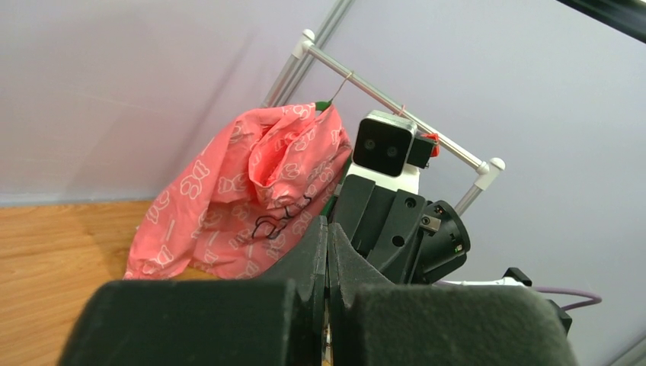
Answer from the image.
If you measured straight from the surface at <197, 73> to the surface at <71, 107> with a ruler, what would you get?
25.3 centimetres

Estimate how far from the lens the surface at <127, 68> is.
61.3 centimetres

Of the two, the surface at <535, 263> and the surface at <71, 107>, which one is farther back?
the surface at <535, 263>

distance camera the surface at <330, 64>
71.0 centimetres

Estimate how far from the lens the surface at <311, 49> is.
70.9 centimetres

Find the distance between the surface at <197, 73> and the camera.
73.6 centimetres

